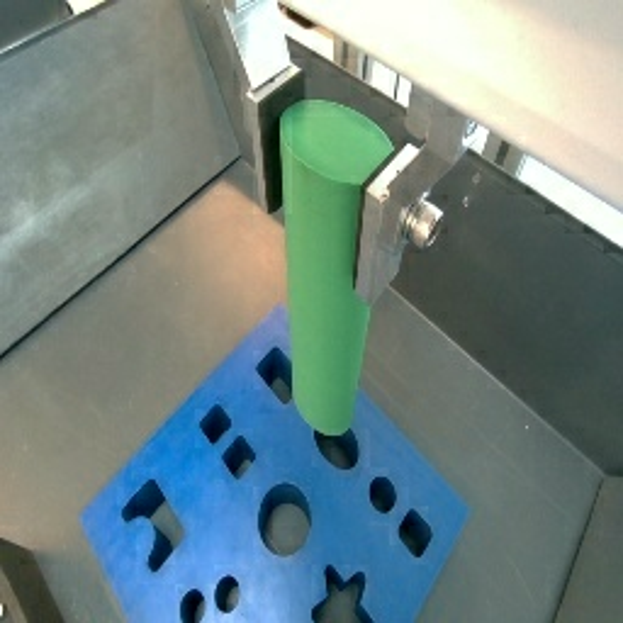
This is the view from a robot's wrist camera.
Need to know if the spot at pixel [531, 397] is further from the camera than the spot at pixel [349, 378]. Format: JSON
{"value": true}

How far away from the viewer does the spot at pixel [341, 422] sit in cm? Format: JSON
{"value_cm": 21.5}

What is the depth value of the spot at pixel [546, 329] in cm? Format: JSON
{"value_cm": 35.2}

Find the depth of the spot at pixel [256, 509]. Answer in cm. Format: JSON
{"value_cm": 31.0}

please estimate depth for the spot at pixel [278, 595]
Answer in cm. Format: JSON
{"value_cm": 28.4}

Where along the depth axis is the spot at pixel [103, 183], counting from the camera in cm? Format: JSON
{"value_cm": 48.1}

